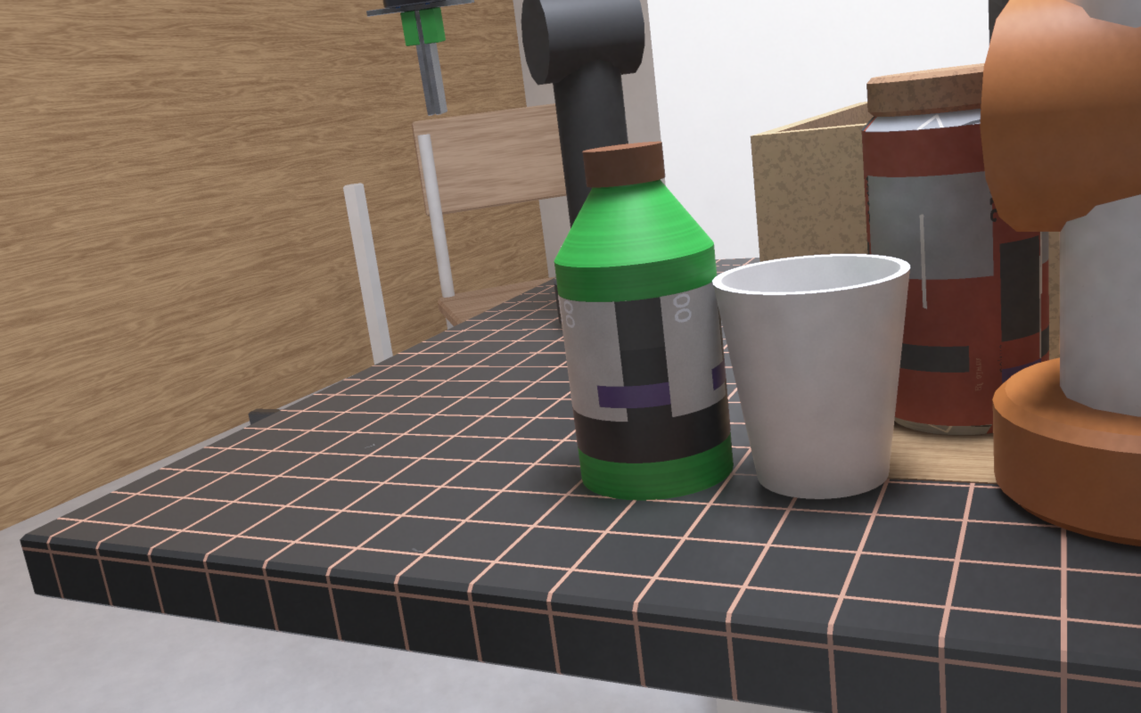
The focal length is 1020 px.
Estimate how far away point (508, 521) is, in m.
0.381
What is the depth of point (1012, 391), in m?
0.346
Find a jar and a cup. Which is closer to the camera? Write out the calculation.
Jar: at (949, 251), depth ≈ 38.4 cm
Cup: at (816, 367), depth ≈ 34.5 cm
Compare the depths: 34.5 < 38.4
Closer to the camera: cup
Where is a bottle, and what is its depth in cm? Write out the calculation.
Position in the image: (643, 334)
Endpoints: (623, 145), (658, 499)
Apparent span = √((658 − 623)² + (499 − 145)²) = 356 px
Physical span ≈ 13.2 cm
Depth = focal length × physical span ÷ apparent span = 1020 × 13.2 ÷ 356 = 37.8 cm
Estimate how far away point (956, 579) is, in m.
0.299
